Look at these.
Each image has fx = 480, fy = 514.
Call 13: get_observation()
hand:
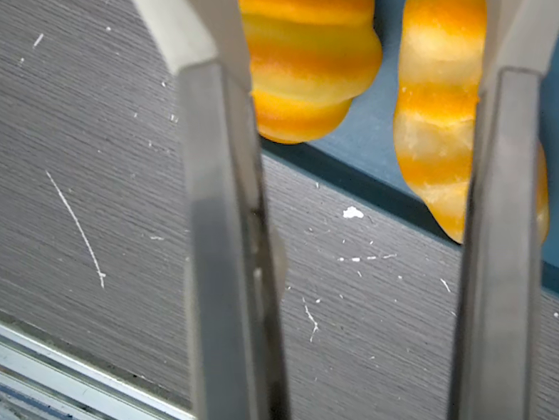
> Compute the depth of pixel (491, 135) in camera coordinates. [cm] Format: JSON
{"result_cm": 6.4}
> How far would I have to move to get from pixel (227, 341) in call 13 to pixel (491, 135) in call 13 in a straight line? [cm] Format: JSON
{"result_cm": 4.5}
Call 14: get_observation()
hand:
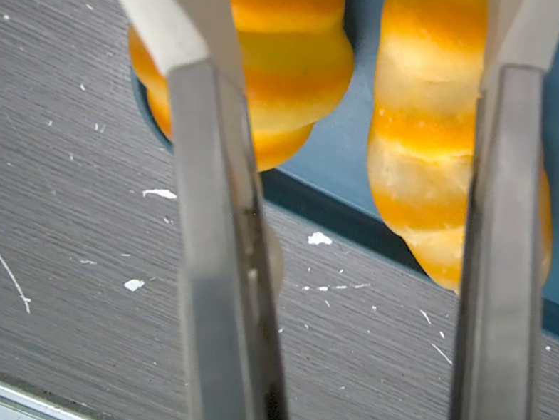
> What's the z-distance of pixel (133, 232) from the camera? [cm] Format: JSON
{"result_cm": 25.4}
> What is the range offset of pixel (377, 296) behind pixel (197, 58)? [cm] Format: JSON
{"result_cm": 16.7}
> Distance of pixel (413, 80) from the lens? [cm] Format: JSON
{"result_cm": 13.5}
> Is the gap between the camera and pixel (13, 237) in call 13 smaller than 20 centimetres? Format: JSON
{"result": false}
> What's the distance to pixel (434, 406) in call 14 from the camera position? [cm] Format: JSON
{"result_cm": 27.0}
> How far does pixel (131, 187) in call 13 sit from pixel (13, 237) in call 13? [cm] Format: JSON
{"result_cm": 10.1}
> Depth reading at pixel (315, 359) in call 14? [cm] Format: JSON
{"result_cm": 27.2}
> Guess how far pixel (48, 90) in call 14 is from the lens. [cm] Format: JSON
{"result_cm": 22.0}
